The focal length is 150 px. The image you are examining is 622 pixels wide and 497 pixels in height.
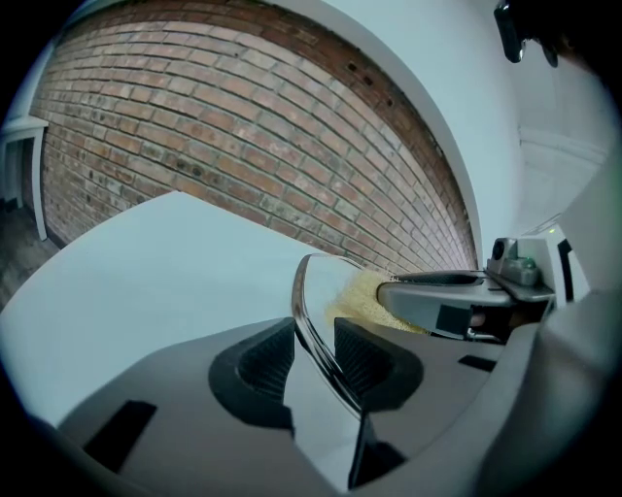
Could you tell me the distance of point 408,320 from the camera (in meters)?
0.102

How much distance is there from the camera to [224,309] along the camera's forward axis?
5.65 inches

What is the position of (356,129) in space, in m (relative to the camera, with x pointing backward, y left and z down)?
(-0.418, -0.149, -0.410)

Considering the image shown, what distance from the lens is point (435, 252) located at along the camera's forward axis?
0.895 m

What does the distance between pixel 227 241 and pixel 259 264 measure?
76mm

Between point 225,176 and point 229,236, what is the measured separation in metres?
0.261

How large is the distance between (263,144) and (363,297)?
1.579ft

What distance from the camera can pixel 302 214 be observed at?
1.709 feet

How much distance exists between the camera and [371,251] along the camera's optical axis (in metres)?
0.700

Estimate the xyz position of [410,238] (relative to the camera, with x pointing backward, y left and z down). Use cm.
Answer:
(-73.7, -54.8, -5.1)

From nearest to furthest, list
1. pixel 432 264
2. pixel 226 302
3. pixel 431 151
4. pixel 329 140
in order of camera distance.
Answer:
pixel 226 302 → pixel 329 140 → pixel 431 151 → pixel 432 264

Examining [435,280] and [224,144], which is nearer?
[435,280]

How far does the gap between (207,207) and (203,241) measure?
14.6cm

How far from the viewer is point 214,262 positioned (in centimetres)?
18.9

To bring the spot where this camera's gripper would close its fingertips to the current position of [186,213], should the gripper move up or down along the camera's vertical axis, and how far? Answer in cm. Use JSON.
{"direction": "up", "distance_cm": 12.1}

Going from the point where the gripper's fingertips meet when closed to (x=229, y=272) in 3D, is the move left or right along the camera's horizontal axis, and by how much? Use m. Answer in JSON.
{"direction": "left", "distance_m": 0.128}

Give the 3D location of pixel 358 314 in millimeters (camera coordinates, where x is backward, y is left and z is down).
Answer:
(-131, -43, 65)

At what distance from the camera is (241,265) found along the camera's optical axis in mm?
219

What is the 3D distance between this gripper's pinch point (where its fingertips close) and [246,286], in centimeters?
12.8

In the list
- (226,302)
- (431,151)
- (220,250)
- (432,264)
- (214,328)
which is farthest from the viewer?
(432,264)

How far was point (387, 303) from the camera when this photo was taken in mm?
116

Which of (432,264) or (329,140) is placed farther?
(432,264)

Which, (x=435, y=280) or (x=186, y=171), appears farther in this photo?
(x=186, y=171)

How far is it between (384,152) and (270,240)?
1.753 feet

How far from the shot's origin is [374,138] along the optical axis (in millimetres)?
446

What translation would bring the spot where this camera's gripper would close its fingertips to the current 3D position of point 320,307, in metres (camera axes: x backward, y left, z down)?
(-0.138, -0.005, 0.053)

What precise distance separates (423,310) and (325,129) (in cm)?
53.2
